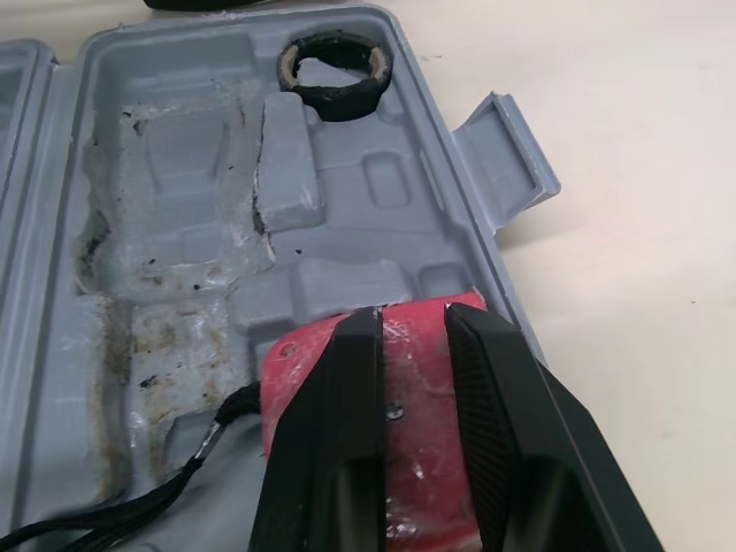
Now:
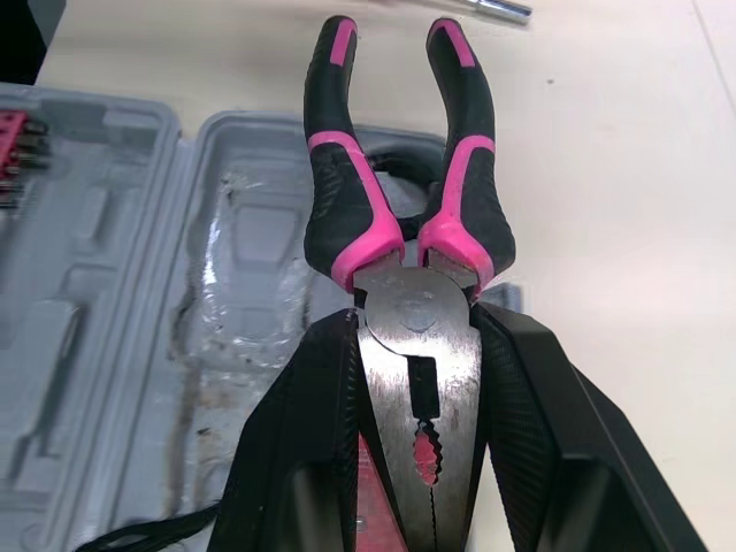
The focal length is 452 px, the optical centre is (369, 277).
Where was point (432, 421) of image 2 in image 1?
moved
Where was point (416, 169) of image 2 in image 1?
[350, 47]
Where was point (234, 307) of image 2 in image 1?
[165, 235]
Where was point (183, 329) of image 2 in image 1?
[98, 266]
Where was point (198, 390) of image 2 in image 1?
[132, 333]
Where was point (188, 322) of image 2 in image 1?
[106, 262]
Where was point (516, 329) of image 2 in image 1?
on the gripper
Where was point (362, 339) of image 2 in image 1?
moved
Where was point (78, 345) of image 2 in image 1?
out of view
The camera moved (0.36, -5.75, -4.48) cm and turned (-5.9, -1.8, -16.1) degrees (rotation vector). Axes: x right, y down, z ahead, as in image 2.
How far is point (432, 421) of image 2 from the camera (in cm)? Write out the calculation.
Same point in image 1: it moved, so can't triangulate
Estimated depth ≈ 7.7 cm
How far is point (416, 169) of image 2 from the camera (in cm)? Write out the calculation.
Same point in image 1: (350, 47)
Lens distortion: small
With the camera's turn undone = (350, 47) rotated by (5.9, 1.8, 16.1) degrees = (439, -9)
Disparity in y = -9 - 169 = -178 px
Pixels from centre = -9 - 277 = -286 px
Depth = (focal length * move down - pixels from centre * move ahead) / disparity = (452 * (-5.75) - (-286) * (-4.48)) / (-178) = (-2599 - 1281.28) / (-178) = -3880.28 / (-178) = 21.8 cm
